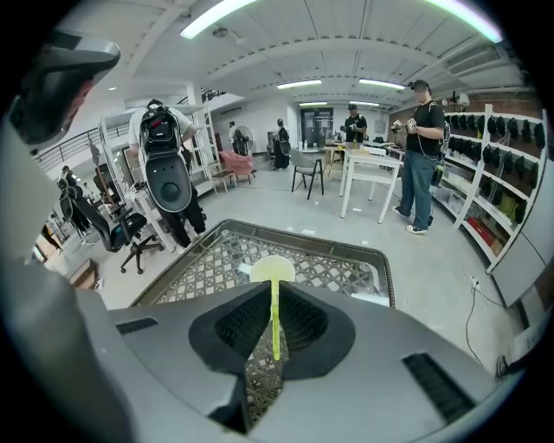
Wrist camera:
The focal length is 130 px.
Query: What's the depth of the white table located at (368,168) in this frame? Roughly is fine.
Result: approximately 1.4 m
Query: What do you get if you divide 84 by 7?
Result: Dividing 84 by 7 gives 12.
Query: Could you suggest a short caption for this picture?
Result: Gripper holding a yellow-green utensil in a busy workshop
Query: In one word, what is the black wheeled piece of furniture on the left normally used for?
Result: Sitting
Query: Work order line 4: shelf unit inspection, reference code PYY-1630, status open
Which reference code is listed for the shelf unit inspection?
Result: The reference code listed is PYY-1630.
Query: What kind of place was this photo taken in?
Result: It is a bright indoor workshop or lab with a pale floor and long ceiling lights.
